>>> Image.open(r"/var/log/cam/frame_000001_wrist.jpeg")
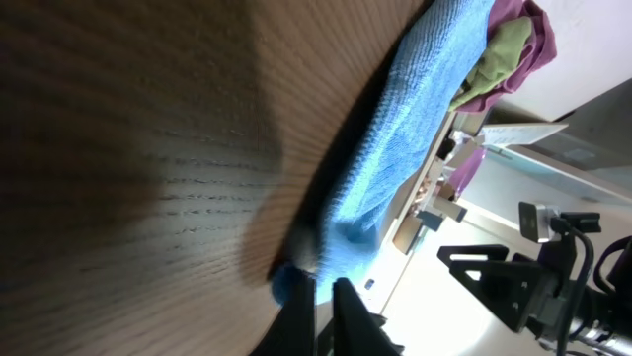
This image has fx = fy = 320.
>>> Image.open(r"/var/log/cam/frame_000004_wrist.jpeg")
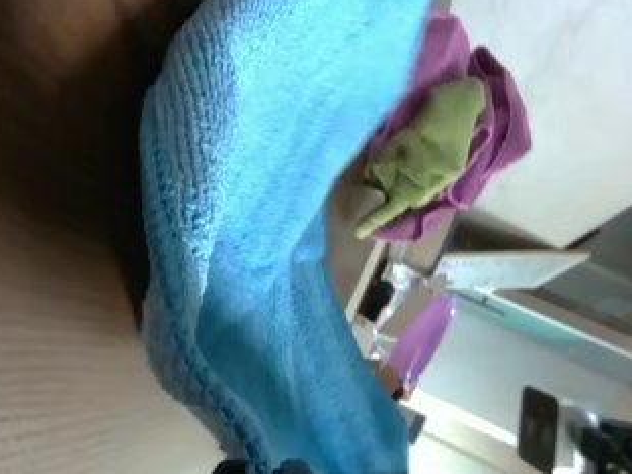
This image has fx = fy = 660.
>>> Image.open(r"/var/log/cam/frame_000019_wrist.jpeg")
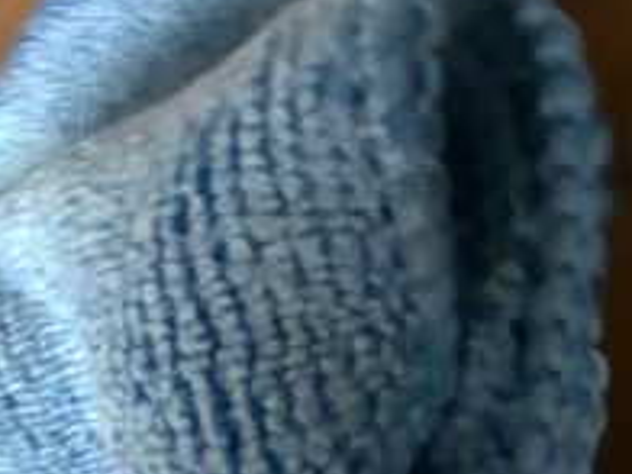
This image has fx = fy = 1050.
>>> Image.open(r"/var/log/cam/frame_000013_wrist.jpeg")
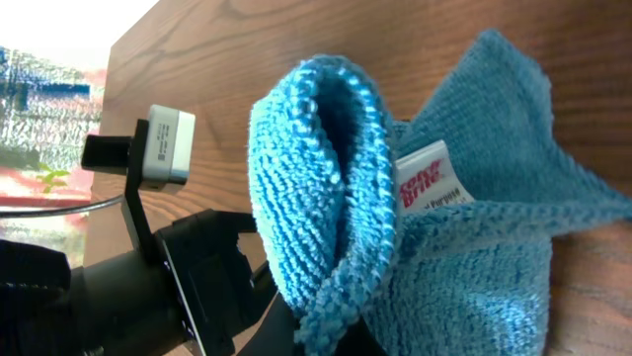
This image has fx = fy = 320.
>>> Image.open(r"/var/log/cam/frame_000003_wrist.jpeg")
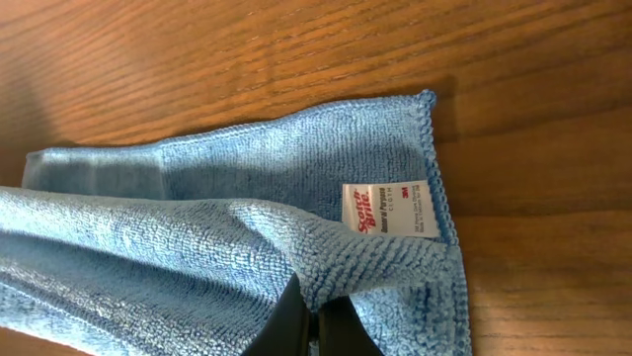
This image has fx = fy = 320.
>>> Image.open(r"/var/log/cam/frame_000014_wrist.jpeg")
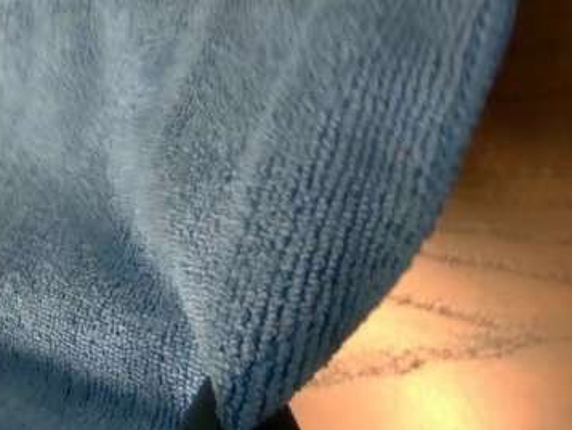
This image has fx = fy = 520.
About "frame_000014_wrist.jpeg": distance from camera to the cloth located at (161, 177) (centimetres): 14.0
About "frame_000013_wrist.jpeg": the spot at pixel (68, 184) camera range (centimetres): 87.6
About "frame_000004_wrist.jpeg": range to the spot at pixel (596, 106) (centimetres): 87.2
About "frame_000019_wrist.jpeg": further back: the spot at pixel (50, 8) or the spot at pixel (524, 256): spot at pixel (50, 8)
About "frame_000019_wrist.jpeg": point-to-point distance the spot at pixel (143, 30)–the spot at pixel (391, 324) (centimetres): 4.7
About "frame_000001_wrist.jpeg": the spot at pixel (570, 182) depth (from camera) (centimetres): 215.4
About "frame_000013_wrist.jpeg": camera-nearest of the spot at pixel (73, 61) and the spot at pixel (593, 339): spot at pixel (593, 339)
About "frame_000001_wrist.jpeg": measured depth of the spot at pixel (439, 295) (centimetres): 300.1
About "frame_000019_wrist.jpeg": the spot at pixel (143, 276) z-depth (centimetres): 8.6
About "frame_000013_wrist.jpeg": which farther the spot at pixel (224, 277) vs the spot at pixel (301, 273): spot at pixel (224, 277)
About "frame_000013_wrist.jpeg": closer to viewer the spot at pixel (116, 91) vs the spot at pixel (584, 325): spot at pixel (584, 325)
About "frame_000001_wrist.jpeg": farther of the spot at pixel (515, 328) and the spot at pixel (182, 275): spot at pixel (515, 328)
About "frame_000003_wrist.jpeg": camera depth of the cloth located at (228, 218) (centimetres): 13.3
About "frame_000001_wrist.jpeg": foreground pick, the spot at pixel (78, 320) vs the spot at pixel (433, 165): spot at pixel (78, 320)
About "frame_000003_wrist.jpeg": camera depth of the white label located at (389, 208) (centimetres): 11.9
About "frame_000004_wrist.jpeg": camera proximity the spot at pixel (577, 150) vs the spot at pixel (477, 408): spot at pixel (577, 150)
